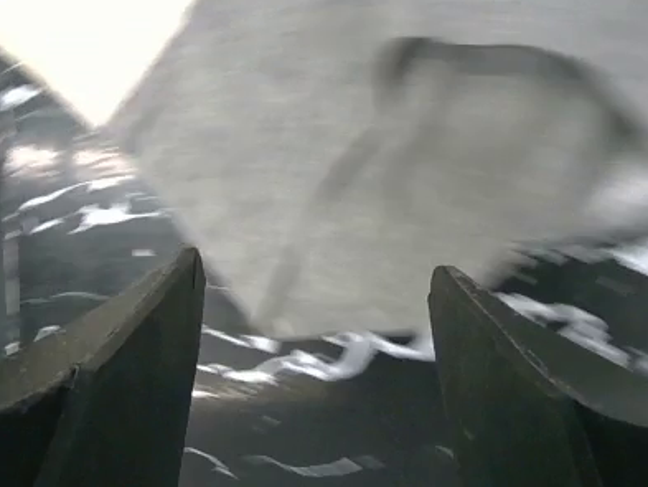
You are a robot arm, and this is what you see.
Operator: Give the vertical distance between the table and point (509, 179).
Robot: Around 0.0 cm
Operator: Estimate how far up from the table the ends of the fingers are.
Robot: Around 10.4 cm
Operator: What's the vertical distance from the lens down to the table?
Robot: Around 25.0 cm
